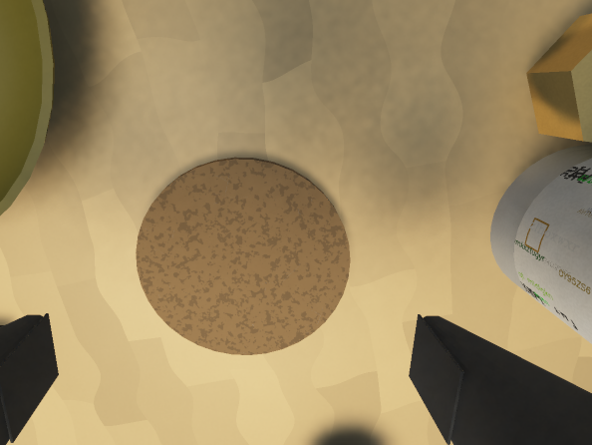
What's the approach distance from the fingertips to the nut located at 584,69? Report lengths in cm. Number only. 3.8
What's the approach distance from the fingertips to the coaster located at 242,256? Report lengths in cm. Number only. 5.9
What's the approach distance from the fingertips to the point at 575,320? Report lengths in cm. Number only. 1.8
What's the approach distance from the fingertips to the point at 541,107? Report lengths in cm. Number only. 5.4
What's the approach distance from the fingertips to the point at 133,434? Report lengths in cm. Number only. 6.6
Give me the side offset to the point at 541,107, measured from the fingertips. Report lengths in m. right 0.104
